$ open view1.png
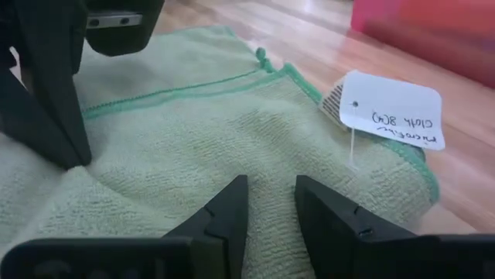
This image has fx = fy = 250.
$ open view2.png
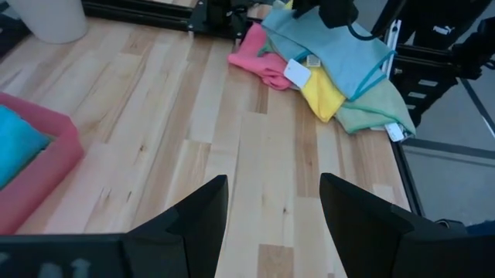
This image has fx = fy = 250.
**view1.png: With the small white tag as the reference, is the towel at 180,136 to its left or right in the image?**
left

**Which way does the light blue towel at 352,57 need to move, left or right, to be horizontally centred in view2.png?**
left

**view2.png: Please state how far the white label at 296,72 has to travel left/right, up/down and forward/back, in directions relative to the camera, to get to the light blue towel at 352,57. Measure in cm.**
right: 11.2, up: 3.5, forward: 1.5

